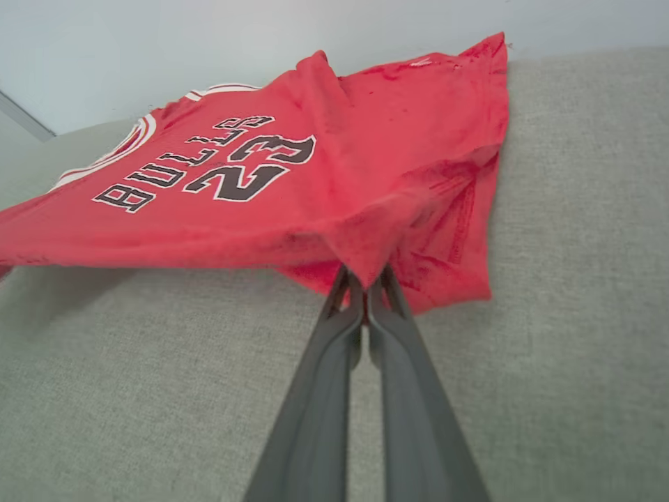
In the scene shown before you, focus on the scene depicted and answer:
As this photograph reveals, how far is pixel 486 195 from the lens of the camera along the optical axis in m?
0.189

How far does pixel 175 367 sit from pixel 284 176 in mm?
137

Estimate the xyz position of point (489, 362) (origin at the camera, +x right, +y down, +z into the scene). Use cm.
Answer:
(6.9, 5.0, 14.7)

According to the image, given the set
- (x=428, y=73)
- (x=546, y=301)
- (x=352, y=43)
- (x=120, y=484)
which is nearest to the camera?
(x=546, y=301)

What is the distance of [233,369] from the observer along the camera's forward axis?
0.190 meters

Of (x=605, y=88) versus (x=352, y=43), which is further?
(x=352, y=43)

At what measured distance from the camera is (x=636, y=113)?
194 millimetres

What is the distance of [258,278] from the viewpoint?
0.714 ft

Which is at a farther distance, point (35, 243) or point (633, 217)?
point (35, 243)

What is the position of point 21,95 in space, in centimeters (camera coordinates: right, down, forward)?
(-68.4, -34.0, 75.6)

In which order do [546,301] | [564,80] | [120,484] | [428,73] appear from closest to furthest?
[546,301], [120,484], [564,80], [428,73]

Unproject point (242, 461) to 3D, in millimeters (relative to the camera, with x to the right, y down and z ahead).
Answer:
(-43, 100, 163)

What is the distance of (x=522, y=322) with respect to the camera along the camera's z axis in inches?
5.92

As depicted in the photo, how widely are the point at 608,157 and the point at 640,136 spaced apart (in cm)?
2.7

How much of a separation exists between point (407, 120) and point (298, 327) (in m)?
0.166

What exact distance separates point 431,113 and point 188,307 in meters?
0.216

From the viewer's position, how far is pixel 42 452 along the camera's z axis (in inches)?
8.32

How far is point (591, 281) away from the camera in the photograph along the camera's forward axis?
0.149 m

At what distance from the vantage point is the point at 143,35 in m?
0.548

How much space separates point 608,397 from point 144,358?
0.798 feet

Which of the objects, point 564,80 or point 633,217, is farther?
point 564,80

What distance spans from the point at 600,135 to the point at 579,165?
30mm

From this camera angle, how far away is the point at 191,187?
26.3 cm
